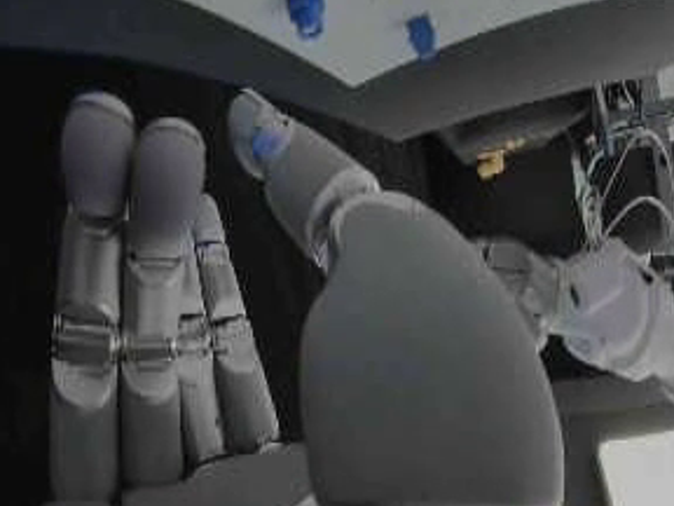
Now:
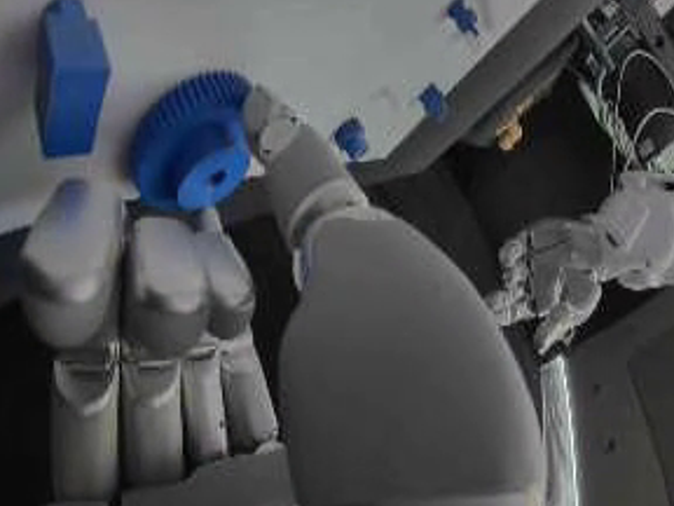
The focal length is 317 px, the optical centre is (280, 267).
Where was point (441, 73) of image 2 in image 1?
[439, 1]
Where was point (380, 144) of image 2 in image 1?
[346, 53]
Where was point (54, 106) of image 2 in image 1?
moved
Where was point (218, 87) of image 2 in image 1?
out of view
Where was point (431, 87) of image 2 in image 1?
[424, 18]
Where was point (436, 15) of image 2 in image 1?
out of view
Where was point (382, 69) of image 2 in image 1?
out of view
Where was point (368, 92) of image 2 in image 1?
out of view
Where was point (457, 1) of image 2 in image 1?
out of view
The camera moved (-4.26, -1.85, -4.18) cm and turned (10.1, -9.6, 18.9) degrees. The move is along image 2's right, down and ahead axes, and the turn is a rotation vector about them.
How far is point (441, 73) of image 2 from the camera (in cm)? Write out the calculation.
Match in image 1: (439, 1)
Lens distortion: too large to triangulate
Depth ≈ 23.6 cm
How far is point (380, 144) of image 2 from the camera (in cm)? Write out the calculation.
Match in image 1: (346, 53)
Lens distortion: too large to triangulate
Depth ≈ 30.3 cm
